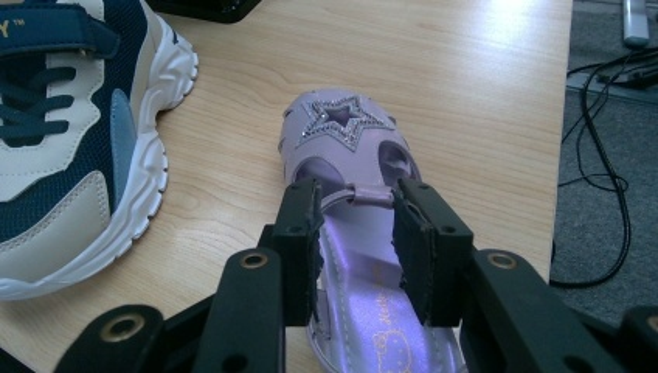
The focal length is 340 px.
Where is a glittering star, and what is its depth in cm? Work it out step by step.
Position in the image: (342, 120)
Opposite edges: (312, 119), (393, 128)
Size in the image = √((393 − 312)² + (128 − 119)²) = 81 px
True size ≈ 4.1 cm
Depth = focal length × true size ÷ size in the image = 340 × 4.1 ÷ 81 = 17.2 cm
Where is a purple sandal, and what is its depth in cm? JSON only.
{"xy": [343, 148], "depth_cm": 15.5}
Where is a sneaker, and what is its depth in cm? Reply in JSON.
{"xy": [100, 64], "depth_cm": 18.1}
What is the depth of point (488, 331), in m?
0.07
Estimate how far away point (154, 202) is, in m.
0.20
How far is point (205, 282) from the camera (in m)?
0.18
